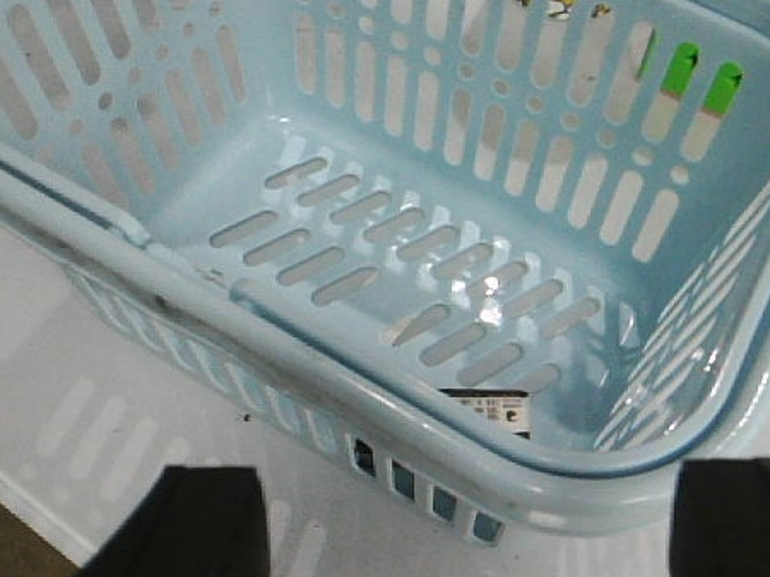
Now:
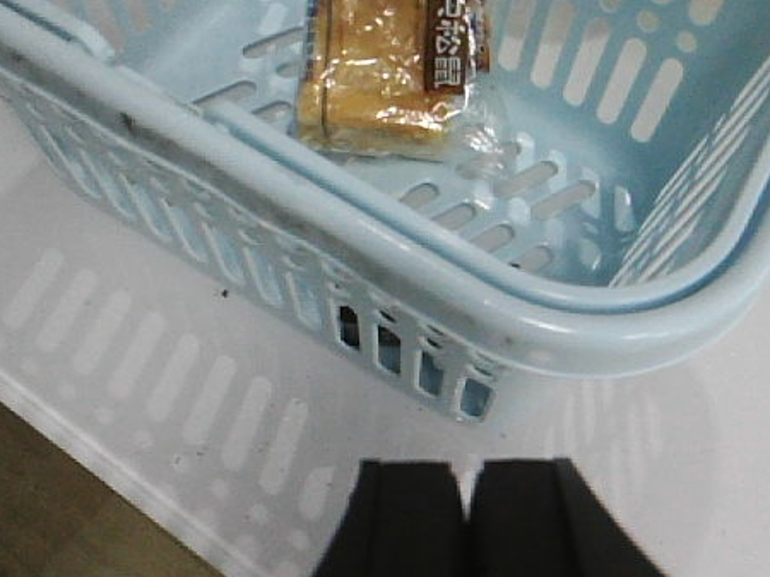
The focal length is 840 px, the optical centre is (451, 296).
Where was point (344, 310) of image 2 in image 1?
[360, 444]
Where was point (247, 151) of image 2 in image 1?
[268, 328]
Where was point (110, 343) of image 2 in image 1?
[136, 469]
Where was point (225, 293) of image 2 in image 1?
[246, 418]
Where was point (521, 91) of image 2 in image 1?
[526, 213]
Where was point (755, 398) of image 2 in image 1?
hidden
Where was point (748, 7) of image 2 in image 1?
[735, 149]
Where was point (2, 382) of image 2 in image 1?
[34, 511]
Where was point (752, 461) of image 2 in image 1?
out of view
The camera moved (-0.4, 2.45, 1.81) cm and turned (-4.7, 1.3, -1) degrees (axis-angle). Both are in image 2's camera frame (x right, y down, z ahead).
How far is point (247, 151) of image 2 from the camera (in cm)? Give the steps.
Match in image 1: (268, 328)
Lens distortion: small
With the camera's turn undone = (268, 328) rotated by (4.7, -1.3, 1) degrees = (248, 256)
Shift in y = 256 - 151 = 105 px
Pixels from centre = 256 - 296 = -40 px
Depth = (focal length * move down - pixels from centre * move ahead) / shift = (840 * 2.45 - (-40) * 1.81) / 105 = (2058 - (-72.4)) / 105 = 2130.4 / 105 = 20.3 cm
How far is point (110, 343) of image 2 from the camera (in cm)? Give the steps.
Match in image 1: (136, 469)
Lens distortion: small
With the camera's turn undone = (136, 469) rotated by (4.7, -1.3, 1) degrees = (116, 394)
Shift in y = 394 - 343 = 51 px
Pixels from centre = 394 - 296 = 98 px
Depth = (focal length * move down - pixels from centre * move ahead) / shift = (840 * 2.45 - 98 * 1.81) / 51 = (2058 - 177.38) / 51 = 1880.62 / 51 = 36.9 cm
